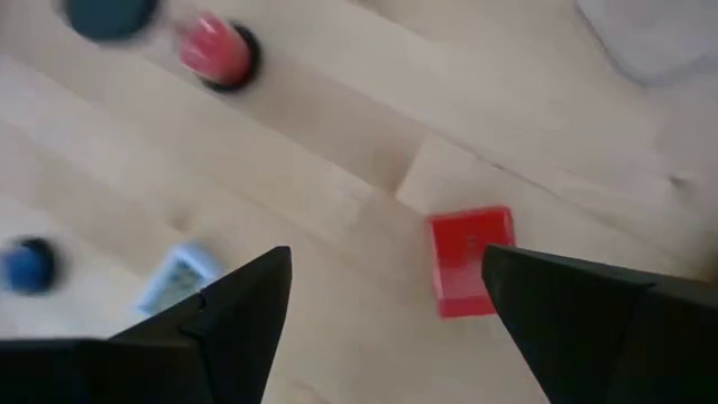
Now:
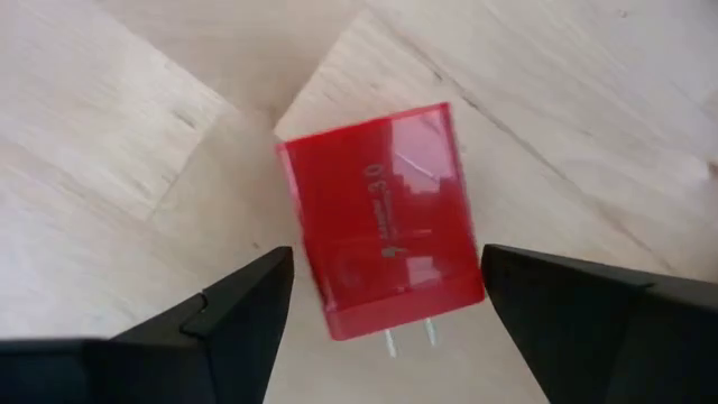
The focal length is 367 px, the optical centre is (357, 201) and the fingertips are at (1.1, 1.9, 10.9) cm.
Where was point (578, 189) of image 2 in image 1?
[577, 205]
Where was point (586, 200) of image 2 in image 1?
[585, 212]
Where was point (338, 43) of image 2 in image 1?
[420, 150]
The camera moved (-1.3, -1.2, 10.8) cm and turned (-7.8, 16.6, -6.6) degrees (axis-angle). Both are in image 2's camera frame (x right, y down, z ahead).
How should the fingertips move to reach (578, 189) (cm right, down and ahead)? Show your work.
Match in image 1: (577, 205)
Lens distortion: small
Without the rotation = (577, 205) rotated by (7.8, -16.6, 6.6) degrees = (452, 174)
Parallax in x = 452 − 578 = -126 px
Pixels from centre = 452 − 357 = 95 px
Depth = (focal length × move right − pixels from centre × move ahead) ÷ parallax = (367 × (-1.3) − 95 × 10.8) ÷ (-126) = (-477.1 − 1026) ÷ (-126) = -1503.1 ÷ (-126) = 11.9 cm
Right of the camera = (x − centre x) × depth ÷ focal length = (578 − 357) × 11.9 ÷ 367 = 7.2 cm
Down from the camera = (y − centre y) × depth ÷ focal length = (189 − 201) × 11.9 ÷ 367 = -0.4 cm
From the fingertips = (right, down, depth) − fingertips = (7.2, -0.4, 11.9) − (1.1, 1.9, 10.9) = (6.1, -2.3, 1.0) cm
If I closed now, would that point be between the fingertips? no
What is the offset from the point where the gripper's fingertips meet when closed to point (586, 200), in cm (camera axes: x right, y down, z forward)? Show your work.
Match in image 1: (585, 212)
Lens distortion: small
Without the rotation = (585, 212) rotated by (7.8, -16.6, 6.6) degrees = (458, 181)
Parallax in x = 458 − 586 = -128 px
Pixels from centre = 458 − 357 = 101 px
Depth = (focal length × move right − pixels from centre × move ahead) ÷ parallax = (367 × (-1.3) − 101 × 10.8) ÷ (-128) = (-477.1 − 1090.8) ÷ (-128) = -1567.9 ÷ (-128) = 12.2 cm
Right of the camera = (x − centre x) × depth ÷ focal length = (586 − 357) × 12.2 ÷ 367 = 7.6 cm
Down from the camera = (y − centre y) × depth ÷ focal length = (200 − 201) × 12.2 ÷ 367 = 0.0 cm
From the fingertips = (right, down, depth) − fingertips = (7.6, 0.0, 12.2) − (1.1, 1.9, 10.9) = (6.5, -1.9, 1.3) cm
If I closed now, would that point be between the fingertips? no
